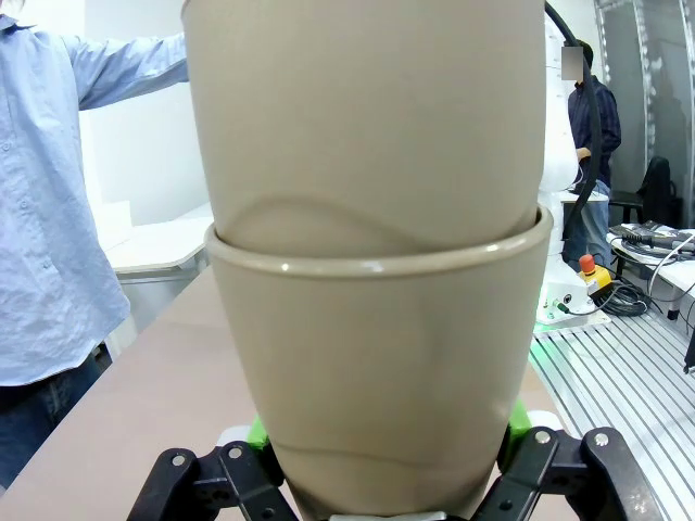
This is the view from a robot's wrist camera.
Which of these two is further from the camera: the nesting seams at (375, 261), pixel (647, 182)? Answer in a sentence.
Pixel (647, 182) sits farther back.

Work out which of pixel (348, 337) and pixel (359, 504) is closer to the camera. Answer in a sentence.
Pretty sure it's pixel (348, 337).

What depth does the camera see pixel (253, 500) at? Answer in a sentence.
Pixel (253, 500) sits about 3.0 inches away.

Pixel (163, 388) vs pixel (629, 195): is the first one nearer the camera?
yes

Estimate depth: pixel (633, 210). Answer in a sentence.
I'd say 90.2 inches.

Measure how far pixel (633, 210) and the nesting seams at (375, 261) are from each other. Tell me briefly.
Just about 120.4 inches.

